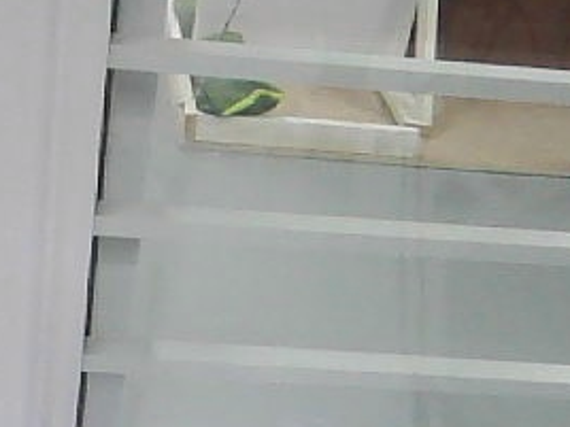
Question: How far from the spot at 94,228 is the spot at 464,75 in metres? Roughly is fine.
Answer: 0.15 m

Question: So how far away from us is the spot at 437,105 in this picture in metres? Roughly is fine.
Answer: 0.40 m

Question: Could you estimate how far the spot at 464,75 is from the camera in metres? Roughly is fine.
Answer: 0.40 m

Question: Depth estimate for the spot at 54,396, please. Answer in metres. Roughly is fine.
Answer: 0.43 m

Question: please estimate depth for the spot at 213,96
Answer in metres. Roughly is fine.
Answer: 0.38 m

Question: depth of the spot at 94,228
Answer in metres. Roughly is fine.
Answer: 0.40 m

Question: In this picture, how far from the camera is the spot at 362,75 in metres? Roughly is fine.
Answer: 0.39 m

